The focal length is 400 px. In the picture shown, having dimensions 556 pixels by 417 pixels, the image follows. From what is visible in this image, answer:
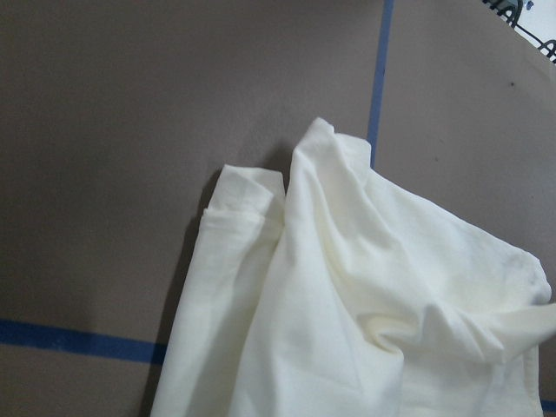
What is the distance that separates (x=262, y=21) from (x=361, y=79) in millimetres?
89

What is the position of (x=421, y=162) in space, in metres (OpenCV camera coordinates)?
(0.119, -0.040, 0.334)

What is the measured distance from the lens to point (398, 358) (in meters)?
0.256

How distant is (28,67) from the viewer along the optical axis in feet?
0.630

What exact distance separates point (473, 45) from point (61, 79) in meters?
0.387

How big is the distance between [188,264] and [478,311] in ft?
0.772

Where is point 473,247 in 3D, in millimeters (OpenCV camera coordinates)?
(161, 30, 333)

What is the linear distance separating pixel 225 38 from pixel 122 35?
0.207 ft

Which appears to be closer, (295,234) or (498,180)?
(295,234)

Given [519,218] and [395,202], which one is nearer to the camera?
[395,202]

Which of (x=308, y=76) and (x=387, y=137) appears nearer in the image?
(x=308, y=76)

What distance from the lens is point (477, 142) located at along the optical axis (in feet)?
1.257

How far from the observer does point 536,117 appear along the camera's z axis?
0.452m

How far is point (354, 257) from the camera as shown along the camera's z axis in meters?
0.250

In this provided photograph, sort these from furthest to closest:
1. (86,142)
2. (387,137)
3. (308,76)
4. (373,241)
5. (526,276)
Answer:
1. (526,276)
2. (387,137)
3. (308,76)
4. (373,241)
5. (86,142)

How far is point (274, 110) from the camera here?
26.4cm

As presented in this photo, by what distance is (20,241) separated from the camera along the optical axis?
0.583 ft

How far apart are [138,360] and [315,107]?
0.637 ft

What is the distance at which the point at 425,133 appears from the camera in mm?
344

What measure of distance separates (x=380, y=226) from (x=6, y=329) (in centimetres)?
20.5

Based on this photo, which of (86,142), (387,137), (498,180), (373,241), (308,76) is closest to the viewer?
(86,142)

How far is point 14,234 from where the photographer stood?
0.177m

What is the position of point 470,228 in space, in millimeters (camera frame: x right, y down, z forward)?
(159, 15, 335)
